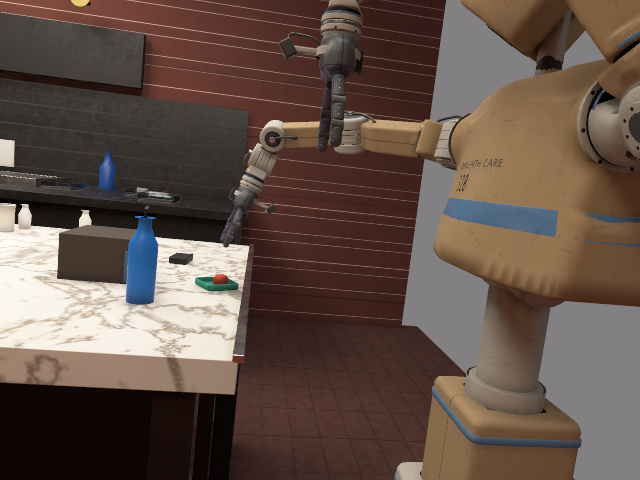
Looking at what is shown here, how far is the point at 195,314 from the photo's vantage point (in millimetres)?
1031

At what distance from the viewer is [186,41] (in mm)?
3760

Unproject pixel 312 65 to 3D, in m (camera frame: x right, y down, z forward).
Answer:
(-0.060, -1.405, 3.899)

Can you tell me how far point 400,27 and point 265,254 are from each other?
216.3 cm

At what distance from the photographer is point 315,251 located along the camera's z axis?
4106 mm

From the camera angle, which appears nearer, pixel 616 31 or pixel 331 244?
pixel 616 31

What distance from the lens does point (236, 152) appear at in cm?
389.8

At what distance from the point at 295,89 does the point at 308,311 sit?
1852 millimetres

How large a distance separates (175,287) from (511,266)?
866mm

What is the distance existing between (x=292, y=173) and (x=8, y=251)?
2715 millimetres

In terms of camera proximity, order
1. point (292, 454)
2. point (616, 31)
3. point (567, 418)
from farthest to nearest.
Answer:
point (292, 454) → point (567, 418) → point (616, 31)

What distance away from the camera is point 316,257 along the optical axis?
411.4cm

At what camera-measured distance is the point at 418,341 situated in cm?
397.2

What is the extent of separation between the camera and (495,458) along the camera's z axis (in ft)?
2.393

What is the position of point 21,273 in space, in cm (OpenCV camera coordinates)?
(-74.2, 8.3, 120.4)

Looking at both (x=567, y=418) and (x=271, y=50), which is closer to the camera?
(x=567, y=418)

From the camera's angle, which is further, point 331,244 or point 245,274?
point 331,244

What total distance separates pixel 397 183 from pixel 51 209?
260.1 cm

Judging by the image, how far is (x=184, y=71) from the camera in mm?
3787

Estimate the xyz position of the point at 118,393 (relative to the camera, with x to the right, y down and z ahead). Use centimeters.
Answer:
(-64.2, 48.9, 154.3)

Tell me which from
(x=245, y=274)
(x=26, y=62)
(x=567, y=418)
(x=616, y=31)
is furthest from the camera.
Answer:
(x=26, y=62)

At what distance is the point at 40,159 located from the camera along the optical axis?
146.77 inches

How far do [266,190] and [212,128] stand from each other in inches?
25.51
